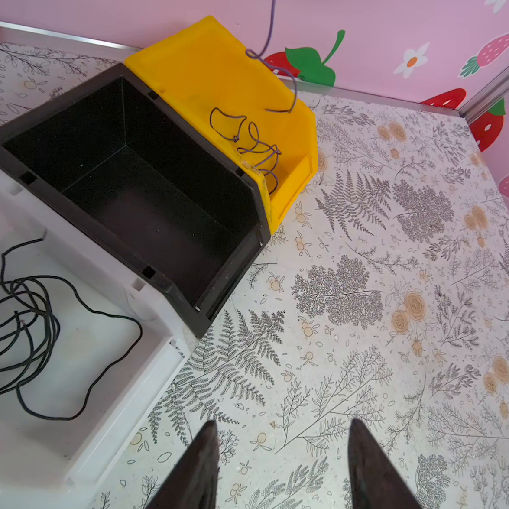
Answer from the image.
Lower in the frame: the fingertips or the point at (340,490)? The point at (340,490).
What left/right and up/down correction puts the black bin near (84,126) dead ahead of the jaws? 15.7 cm left, then 7.8 cm up.
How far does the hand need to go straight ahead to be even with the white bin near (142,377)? Around 9.2 cm.
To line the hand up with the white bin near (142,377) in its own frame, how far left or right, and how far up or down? 9.9 cm left, then 7.0 cm down.
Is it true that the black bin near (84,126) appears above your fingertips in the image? Yes.
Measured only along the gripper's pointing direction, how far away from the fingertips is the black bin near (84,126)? Around 19.5 cm.
